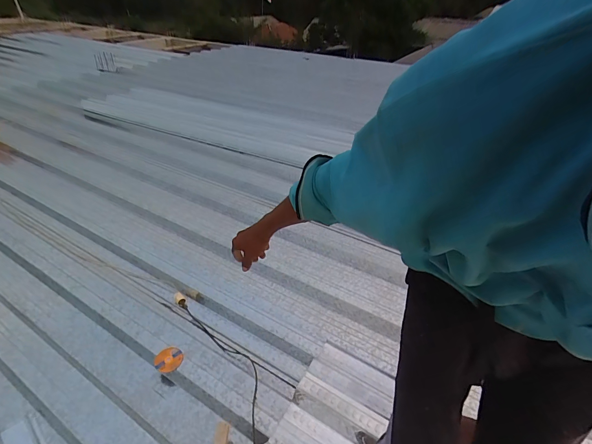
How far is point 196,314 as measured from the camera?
4.917 feet

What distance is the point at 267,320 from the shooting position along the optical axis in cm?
142.4

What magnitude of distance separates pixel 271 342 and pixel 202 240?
860 millimetres

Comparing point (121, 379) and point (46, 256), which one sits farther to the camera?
point (46, 256)

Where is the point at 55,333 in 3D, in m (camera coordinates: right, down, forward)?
(-1.075, 0.496, 1.424)

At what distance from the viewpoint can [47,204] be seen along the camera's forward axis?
7.673ft

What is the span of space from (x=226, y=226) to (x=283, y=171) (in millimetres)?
879

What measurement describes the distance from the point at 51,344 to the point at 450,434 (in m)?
1.53

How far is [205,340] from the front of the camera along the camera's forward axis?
1.36 metres

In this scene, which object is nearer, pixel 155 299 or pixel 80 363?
pixel 80 363

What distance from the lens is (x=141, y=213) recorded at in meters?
2.23

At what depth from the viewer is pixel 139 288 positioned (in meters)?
1.61

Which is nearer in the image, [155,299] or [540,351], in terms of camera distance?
[540,351]

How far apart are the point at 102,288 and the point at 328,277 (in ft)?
3.78

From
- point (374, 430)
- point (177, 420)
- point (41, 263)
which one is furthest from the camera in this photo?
point (41, 263)

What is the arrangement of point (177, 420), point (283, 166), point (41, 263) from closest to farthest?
point (177, 420)
point (41, 263)
point (283, 166)

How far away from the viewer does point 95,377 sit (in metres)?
1.24

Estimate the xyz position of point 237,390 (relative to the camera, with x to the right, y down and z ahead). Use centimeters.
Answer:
(-21.5, 61.5, 116.7)

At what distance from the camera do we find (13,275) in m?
1.73

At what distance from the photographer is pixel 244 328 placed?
1.40 meters

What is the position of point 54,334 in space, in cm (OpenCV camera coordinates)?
(-107.6, 49.9, 141.8)

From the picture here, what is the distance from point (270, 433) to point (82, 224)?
1.78m

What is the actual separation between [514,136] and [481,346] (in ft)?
1.61
